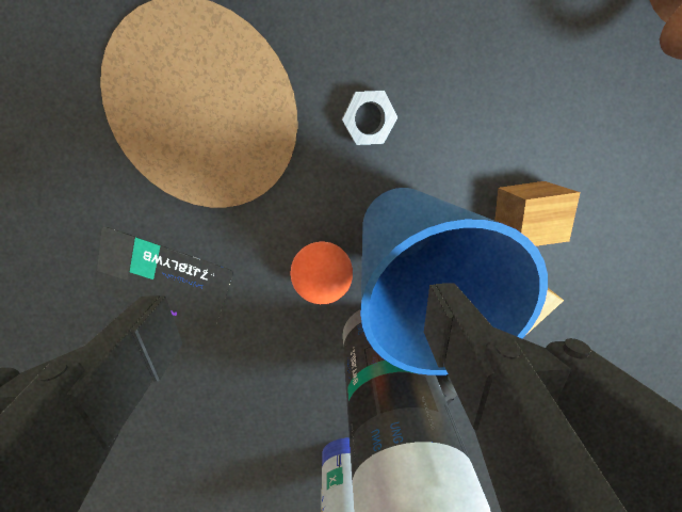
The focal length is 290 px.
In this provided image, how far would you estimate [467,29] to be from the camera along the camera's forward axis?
6.02 inches

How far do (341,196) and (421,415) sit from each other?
130 millimetres

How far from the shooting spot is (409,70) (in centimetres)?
16.0

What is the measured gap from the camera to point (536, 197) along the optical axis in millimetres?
164

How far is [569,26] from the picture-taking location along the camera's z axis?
15.4cm

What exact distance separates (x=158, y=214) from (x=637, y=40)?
0.958ft

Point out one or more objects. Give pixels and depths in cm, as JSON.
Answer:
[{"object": "coaster", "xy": [198, 101], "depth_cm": 15.9}, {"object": "ball", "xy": [321, 272], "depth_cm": 16.9}, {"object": "cup", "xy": [441, 258], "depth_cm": 18.1}, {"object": "nut", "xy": [385, 121], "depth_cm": 15.8}, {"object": "bottle", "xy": [403, 437], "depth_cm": 13.3}, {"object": "block", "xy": [538, 210], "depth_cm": 16.6}]

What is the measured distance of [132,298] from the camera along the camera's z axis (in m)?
0.214

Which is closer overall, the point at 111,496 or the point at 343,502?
the point at 343,502

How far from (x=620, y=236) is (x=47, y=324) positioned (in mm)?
425

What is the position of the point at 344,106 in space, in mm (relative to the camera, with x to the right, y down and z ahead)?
(2, -84, 166)

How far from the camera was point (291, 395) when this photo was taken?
266 millimetres

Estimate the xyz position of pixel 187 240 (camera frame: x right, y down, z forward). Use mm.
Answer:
(-103, -10, 197)

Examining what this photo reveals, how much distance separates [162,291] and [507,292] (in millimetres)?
219

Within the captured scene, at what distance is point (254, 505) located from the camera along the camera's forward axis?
1.123 ft

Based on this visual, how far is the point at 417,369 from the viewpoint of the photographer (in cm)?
12.8

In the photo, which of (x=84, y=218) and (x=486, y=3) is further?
(x=84, y=218)

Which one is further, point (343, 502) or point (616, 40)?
point (343, 502)
